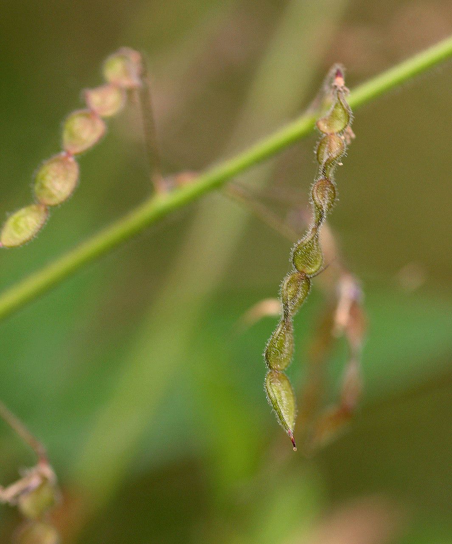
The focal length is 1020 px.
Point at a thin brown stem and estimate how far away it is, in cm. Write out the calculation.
Position in the image: (149, 130)
Edge pixels: (141, 61), (158, 192)
Span in pixels = √((158 − 141)² + (192 − 61)²) = 132 px
Real span ≈ 1.2 cm
Depth = focal length × real span / span in pixels = 1020 × 1.2 / 132 = 9.3 cm
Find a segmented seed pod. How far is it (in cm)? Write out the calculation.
Position in the image: (307, 254)
Edge pixels: (294, 448), (340, 72)
Span in pixels = √((340 − 294)² + (448 − 72)²) = 379 px
Real span ≈ 2.8 cm
Depth = focal length × real span / span in pixels = 1020 × 2.8 / 379 = 7.5 cm
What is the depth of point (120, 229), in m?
0.092
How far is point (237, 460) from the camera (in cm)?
11.1
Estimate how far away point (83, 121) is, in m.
0.089
